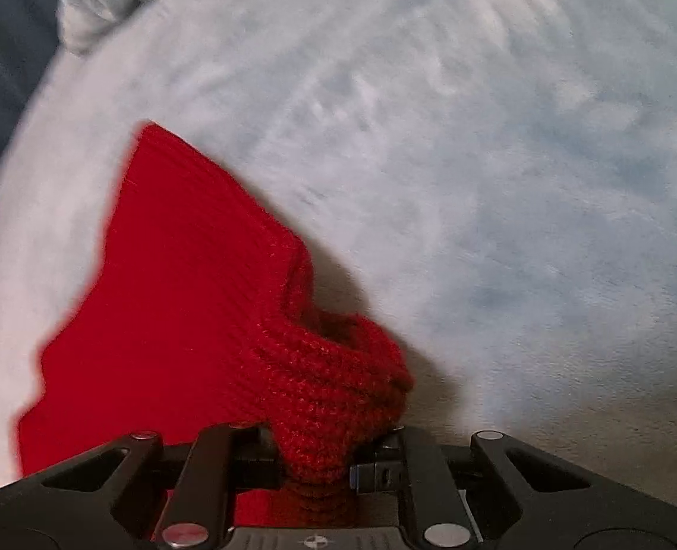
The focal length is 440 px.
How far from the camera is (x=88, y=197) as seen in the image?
417mm

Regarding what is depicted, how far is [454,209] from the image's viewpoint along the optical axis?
17.4 centimetres

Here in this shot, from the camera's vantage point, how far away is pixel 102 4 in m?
0.58

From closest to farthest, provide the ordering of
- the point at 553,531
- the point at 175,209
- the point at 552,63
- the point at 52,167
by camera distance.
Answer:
the point at 553,531
the point at 552,63
the point at 175,209
the point at 52,167

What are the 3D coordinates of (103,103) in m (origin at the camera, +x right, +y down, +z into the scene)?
(-0.308, -0.232, 0.501)

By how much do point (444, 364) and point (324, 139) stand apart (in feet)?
0.44

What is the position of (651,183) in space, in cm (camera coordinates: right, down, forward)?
(11.2, -3.4, 12.9)

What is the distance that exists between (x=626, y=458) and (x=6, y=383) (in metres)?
0.66

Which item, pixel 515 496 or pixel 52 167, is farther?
pixel 52 167

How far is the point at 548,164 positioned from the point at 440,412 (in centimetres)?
10.2

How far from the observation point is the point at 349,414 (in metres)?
0.11

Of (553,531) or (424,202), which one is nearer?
(553,531)

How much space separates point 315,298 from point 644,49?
18.8cm

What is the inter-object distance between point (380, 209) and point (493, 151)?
0.182 ft

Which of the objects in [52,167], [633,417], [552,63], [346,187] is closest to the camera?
[633,417]

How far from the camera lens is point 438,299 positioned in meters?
0.17

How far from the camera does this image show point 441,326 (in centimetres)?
16.3

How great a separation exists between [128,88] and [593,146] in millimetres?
491

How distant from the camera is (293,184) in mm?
232

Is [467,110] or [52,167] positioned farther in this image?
[52,167]

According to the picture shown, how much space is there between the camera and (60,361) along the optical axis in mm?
281

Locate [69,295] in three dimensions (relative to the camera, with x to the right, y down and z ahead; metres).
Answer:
(-0.261, 0.017, 0.378)

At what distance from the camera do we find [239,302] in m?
0.19
